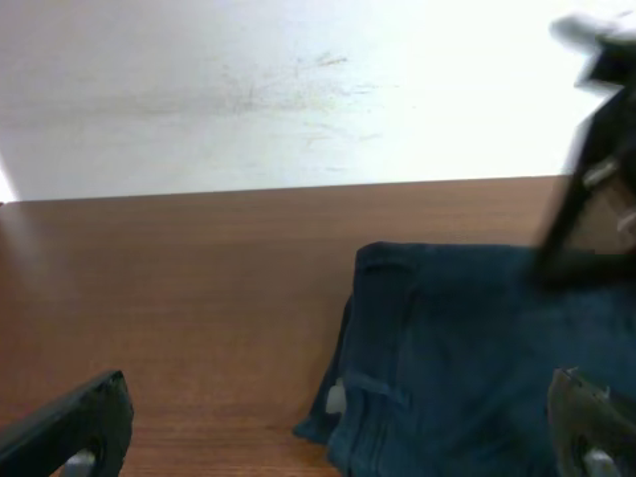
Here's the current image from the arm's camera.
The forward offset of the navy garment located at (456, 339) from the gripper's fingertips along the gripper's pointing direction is two hundred four millimetres.
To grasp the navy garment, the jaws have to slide right.
